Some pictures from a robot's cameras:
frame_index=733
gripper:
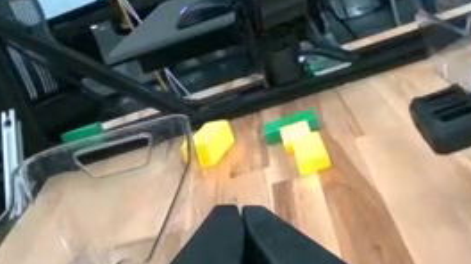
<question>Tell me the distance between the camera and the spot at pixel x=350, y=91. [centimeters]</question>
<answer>72.9 cm</answer>
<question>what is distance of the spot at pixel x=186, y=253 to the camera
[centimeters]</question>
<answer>8.3 cm</answer>
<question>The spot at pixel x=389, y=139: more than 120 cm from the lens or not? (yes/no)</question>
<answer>no</answer>
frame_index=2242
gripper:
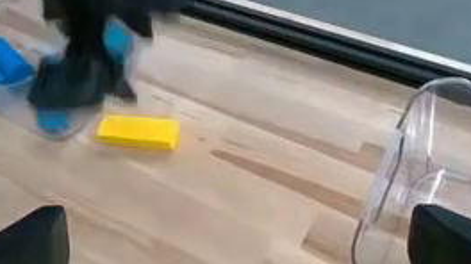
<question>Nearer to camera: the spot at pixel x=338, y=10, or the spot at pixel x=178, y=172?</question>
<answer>the spot at pixel x=178, y=172</answer>
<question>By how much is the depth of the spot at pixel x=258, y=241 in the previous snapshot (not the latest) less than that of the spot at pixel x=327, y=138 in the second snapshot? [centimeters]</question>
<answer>43.7 cm</answer>
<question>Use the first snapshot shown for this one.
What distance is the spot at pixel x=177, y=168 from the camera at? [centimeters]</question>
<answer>68.1 cm</answer>
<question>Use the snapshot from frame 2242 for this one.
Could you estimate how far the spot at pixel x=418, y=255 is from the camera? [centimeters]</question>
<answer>10.7 cm</answer>
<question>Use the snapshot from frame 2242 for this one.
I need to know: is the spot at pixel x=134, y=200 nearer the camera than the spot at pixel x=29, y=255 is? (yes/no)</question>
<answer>no</answer>
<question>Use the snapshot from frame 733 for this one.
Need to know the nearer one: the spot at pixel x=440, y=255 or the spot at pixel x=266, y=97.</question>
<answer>the spot at pixel x=440, y=255</answer>
